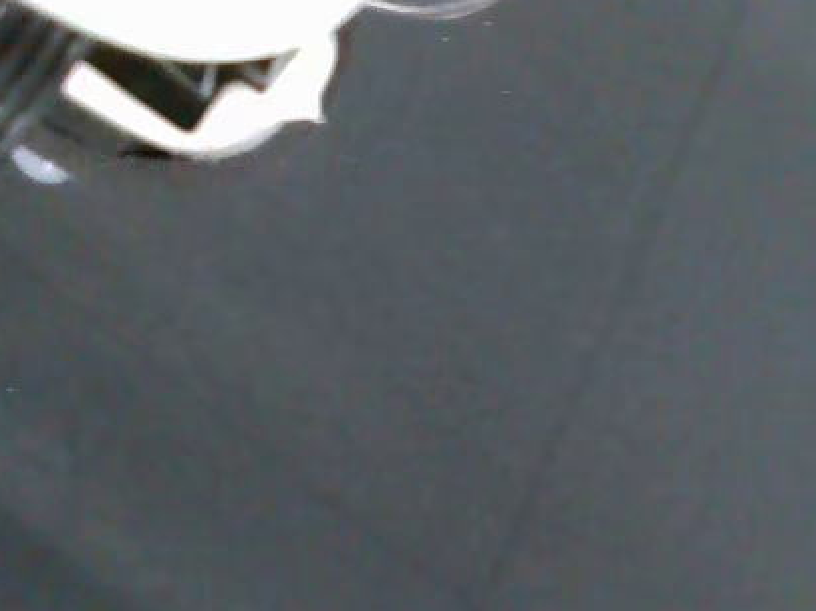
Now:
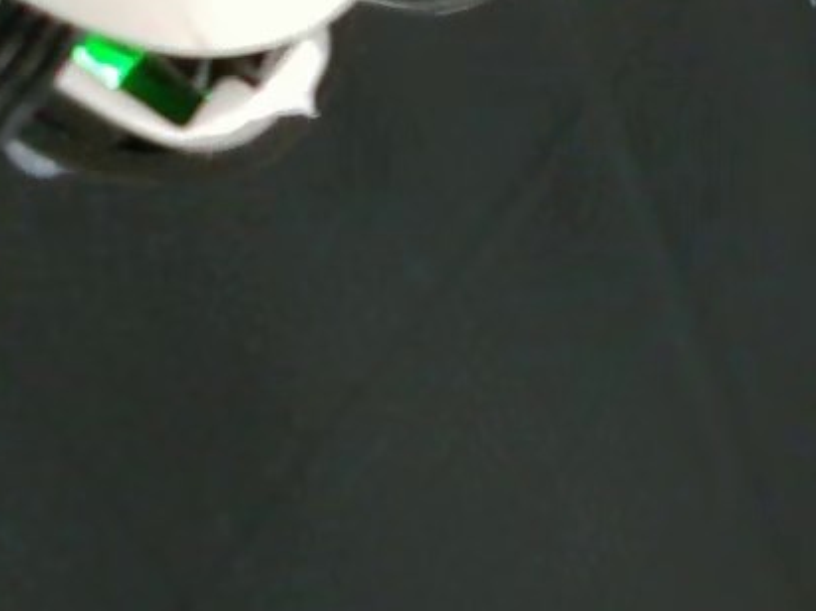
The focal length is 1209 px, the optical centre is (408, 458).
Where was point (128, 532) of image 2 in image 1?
[388, 571]
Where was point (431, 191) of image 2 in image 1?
[599, 152]
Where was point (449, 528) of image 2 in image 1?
[729, 485]
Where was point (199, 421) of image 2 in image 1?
[427, 445]
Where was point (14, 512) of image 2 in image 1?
[273, 578]
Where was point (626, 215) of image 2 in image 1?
out of view
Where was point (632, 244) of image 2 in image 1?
out of view
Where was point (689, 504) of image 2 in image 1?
out of view
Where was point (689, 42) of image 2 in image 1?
out of view
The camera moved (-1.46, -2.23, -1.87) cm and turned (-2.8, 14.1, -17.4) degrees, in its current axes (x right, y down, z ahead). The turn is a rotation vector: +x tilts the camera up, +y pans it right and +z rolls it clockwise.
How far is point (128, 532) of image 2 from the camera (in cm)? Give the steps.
Match in image 1: (388, 571)
Lens distortion: small
Corrected for the turn = (388, 571) rotated by (2.8, -14.1, 17.4) degrees = (63, 458)
Disparity in y = 458 - 532 = -74 px
Pixels from centre = 458 - 458 = 0 px
Depth = (focal length * move down - pixels from centre * move ahead) / disparity = (1209 * (-2.23) - 0 * (-1.87)) / (-74) = (-2696.07 - 0) / (-74) = -2696.07 / (-74) = 36.4 cm
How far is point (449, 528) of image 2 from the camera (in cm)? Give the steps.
Match in image 1: (729, 485)
Lens distortion: small
Corrected for the turn = (729, 485) rotated by (2.8, -14.1, 17.4) degrees = (415, 474)
Disparity in y = 474 - 528 = -54 px
Pixels from centre = 474 - 458 = 16 px
Depth = (focal length * move down - pixels from centre * move ahead) / disparity = (1209 * (-2.23) - 16 * (-1.87)) / (-54) = (-2696.07 - (-29.92)) / (-54) = -2666.15 / (-54) = 49.4 cm
